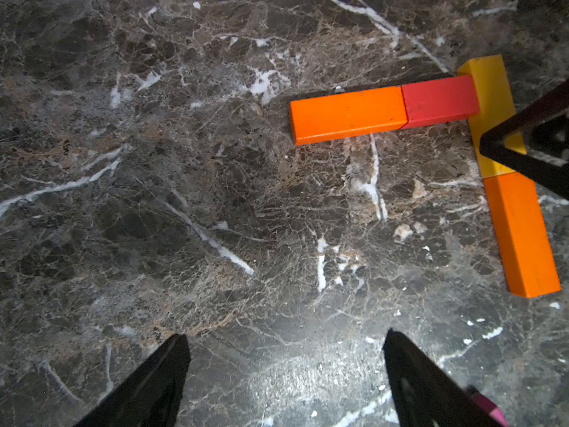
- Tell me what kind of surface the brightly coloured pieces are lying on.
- A dark, white-veined marble surface
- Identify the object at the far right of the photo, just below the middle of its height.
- It is an orange rectangular block.
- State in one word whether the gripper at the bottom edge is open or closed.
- Open
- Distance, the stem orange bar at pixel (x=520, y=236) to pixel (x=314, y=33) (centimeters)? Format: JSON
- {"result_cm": 22.6}
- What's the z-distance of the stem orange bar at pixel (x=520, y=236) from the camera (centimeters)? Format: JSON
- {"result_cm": 18.8}
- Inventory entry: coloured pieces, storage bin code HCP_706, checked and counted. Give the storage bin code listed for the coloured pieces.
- HCP_706
